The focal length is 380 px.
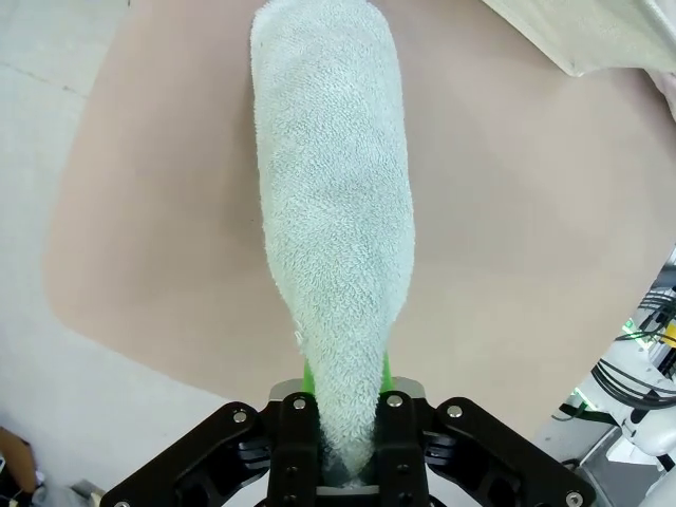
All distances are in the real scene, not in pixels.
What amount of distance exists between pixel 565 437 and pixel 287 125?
8.952ft

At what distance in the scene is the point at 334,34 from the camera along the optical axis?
174 mm

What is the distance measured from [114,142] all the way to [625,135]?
43.7cm

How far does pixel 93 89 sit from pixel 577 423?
9.026 ft

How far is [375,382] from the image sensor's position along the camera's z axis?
0.122 metres

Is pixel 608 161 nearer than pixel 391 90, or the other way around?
pixel 391 90

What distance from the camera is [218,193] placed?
10.27 inches

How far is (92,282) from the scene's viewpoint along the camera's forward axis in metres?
0.276

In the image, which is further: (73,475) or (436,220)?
(73,475)

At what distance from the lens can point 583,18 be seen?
0.168 meters

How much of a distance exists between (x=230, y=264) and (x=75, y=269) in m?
0.139

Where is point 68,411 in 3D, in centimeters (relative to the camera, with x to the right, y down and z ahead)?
(-129.8, 74.2, 142.6)

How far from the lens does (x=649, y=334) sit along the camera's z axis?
0.501m

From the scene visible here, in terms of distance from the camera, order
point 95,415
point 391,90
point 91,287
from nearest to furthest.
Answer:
point 391,90 → point 91,287 → point 95,415

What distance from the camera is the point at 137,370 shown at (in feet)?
4.431

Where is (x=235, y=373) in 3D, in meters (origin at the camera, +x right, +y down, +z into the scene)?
(-0.091, 0.104, 0.327)

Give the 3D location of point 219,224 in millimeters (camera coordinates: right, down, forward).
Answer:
(-85, -25, 270)

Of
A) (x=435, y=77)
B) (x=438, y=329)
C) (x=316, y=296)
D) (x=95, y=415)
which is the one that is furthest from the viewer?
(x=95, y=415)

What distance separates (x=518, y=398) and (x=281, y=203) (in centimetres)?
38.7

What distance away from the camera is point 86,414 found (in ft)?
4.719

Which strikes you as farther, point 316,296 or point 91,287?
point 91,287

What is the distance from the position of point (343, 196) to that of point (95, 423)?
6.347 ft

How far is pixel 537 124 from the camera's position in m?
0.265
